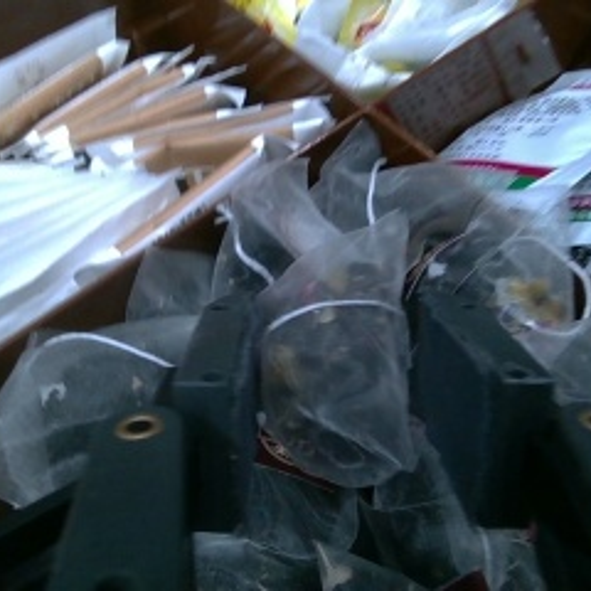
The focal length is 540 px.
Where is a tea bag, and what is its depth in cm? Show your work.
Pixel: (333, 338)
Endpoints: (330, 242), (340, 484)
Size in the image = √((340 - 330)² + (484 - 242)²) = 242 px
True size ≈ 4.1 cm
Depth = focal length × true size / size in the image = 540 × 4.1 / 242 = 9.1 cm
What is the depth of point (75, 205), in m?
0.13
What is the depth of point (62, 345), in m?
0.09
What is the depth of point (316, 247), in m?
0.10
